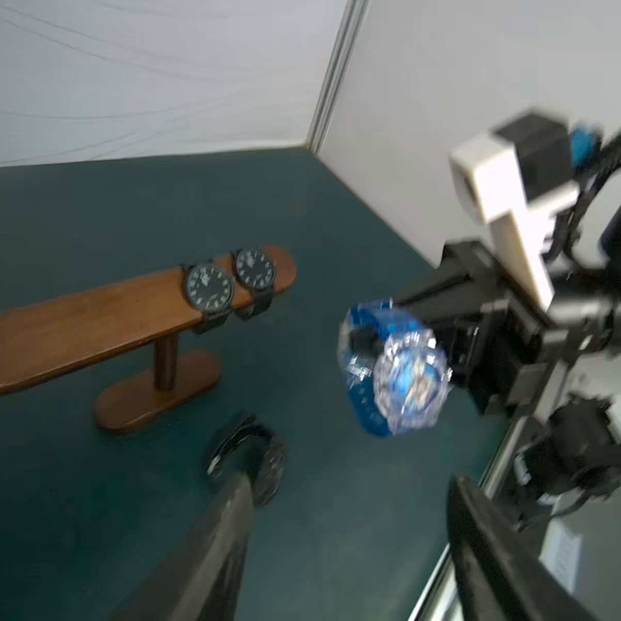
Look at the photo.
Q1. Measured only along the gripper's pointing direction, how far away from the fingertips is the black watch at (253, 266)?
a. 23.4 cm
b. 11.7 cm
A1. a.

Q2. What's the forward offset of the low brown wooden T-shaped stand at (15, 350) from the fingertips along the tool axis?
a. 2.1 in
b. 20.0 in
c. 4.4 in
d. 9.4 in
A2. c.

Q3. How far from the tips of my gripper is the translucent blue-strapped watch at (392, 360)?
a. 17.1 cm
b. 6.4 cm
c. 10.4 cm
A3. b.

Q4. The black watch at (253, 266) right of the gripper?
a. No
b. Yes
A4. a.

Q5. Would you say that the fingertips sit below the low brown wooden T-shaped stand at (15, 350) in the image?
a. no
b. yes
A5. b.

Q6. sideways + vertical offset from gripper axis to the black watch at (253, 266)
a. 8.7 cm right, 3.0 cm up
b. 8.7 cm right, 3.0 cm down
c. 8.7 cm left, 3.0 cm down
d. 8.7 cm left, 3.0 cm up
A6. c.

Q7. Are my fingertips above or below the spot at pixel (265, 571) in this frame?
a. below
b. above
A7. b.

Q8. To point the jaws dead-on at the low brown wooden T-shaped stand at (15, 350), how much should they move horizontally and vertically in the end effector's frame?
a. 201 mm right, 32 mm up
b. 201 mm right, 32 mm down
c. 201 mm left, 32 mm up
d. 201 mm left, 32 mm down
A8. d.

